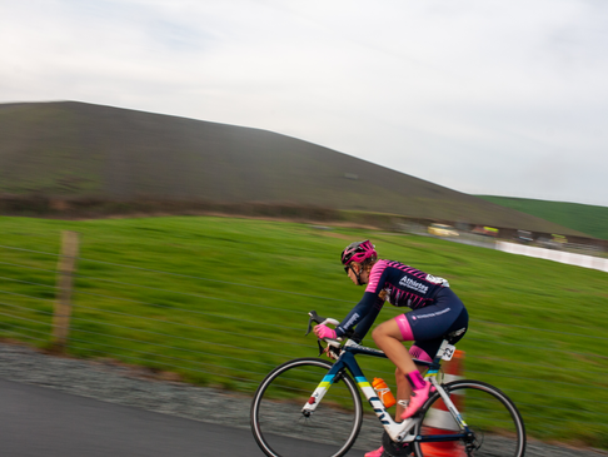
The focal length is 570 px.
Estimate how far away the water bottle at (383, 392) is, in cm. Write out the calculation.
Edges: (375, 377), (392, 406)
True span ≈ 22.5 cm
Span in pixels = √((392 − 375)² + (406 − 377)²) = 34 px
Distance from the camera = focal length × true span / span in pixels = 570 × 22.5 / 34 = 377.2 cm
